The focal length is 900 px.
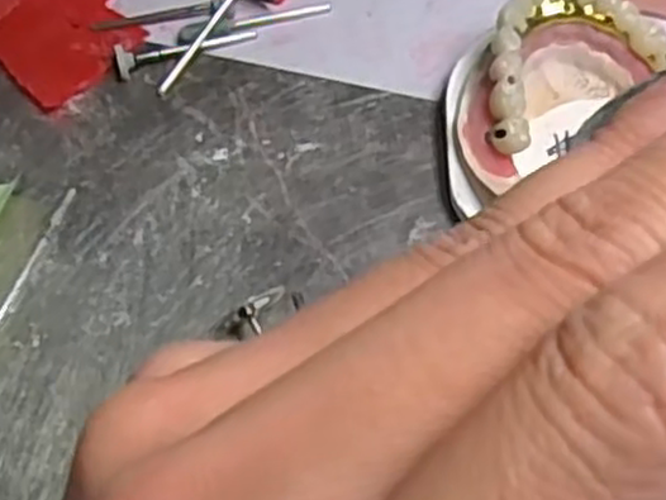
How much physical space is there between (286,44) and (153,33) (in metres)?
0.041

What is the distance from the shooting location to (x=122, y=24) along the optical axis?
0.281m

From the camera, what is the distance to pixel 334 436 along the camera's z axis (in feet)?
0.264

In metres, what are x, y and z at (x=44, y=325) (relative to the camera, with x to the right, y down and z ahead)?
(-0.074, 0.020, 0.236)

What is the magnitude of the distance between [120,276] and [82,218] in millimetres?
22

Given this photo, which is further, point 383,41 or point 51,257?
point 383,41

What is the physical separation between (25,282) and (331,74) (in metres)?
0.105

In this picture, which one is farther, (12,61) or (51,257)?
(12,61)

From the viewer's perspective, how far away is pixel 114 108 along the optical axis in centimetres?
26.6

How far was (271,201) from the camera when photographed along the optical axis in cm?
25.1

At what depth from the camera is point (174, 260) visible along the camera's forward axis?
24.4 centimetres

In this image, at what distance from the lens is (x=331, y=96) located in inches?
10.48

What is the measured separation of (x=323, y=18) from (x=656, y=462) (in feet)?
0.773

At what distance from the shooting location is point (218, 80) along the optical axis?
0.882 feet

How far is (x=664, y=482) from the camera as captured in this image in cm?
6.3

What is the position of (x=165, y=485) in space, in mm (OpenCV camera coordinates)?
(-15, 21, 81)

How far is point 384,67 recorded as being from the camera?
0.887 feet

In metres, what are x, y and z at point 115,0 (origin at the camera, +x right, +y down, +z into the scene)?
(-0.068, -0.078, 0.284)

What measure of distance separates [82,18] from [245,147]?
0.230ft

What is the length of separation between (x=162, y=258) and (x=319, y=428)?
16.9 cm
